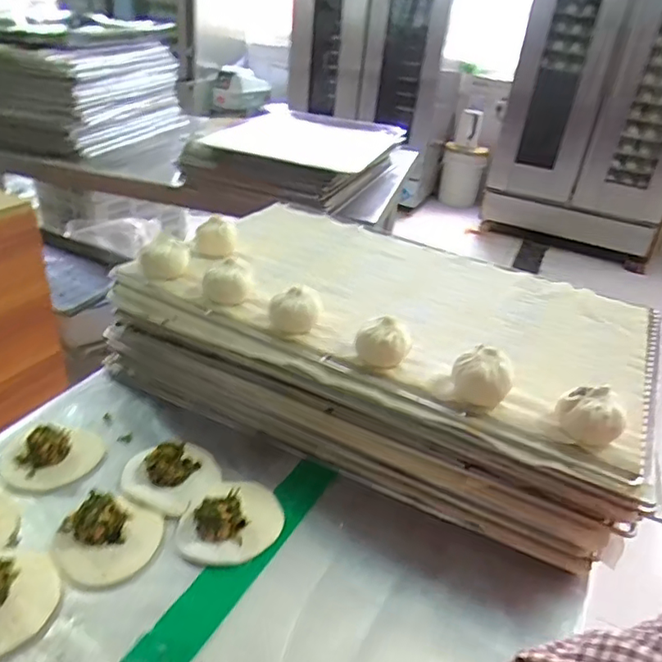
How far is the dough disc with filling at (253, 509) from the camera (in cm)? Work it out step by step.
Endpoints: (178, 523), (284, 523)
Real size ~ 10.0 cm
Apparent size = 284 - 178 = 106 px
Focal length ~ 560 px
Depth = focal length * real size / apparent size = 560 * 10.0 / 106 = 52.8 cm
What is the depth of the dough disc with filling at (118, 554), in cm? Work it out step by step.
Endpoints: (52, 540), (162, 540)
Real size ~ 9.8 cm
Apparent size = 162 - 52 = 110 px
Depth = focal length * real size / apparent size = 560 * 9.8 / 110 = 49.9 cm
